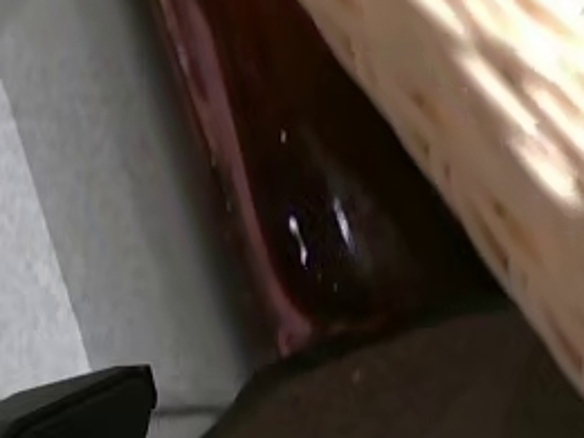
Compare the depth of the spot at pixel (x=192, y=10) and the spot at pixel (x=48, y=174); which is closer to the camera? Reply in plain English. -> Of the spot at pixel (x=48, y=174) and the spot at pixel (x=192, y=10), the one nearer the lens is the spot at pixel (x=192, y=10).
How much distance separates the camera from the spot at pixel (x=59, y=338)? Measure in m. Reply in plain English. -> The picture puts the spot at pixel (x=59, y=338) at a depth of 0.497 m.
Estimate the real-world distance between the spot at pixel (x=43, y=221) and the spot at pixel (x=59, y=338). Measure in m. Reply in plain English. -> The spot at pixel (x=59, y=338) lies at a distance from the spot at pixel (x=43, y=221) of about 0.066 m.
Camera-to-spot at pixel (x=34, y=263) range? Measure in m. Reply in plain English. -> The distance between the lens and the spot at pixel (x=34, y=263) is 0.509 m.
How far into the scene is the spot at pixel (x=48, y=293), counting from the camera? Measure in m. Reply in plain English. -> In camera coordinates, the spot at pixel (x=48, y=293) has a depth of 0.504 m.
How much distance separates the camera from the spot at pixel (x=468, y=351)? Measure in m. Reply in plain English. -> The camera is separated from the spot at pixel (x=468, y=351) by 0.507 m.
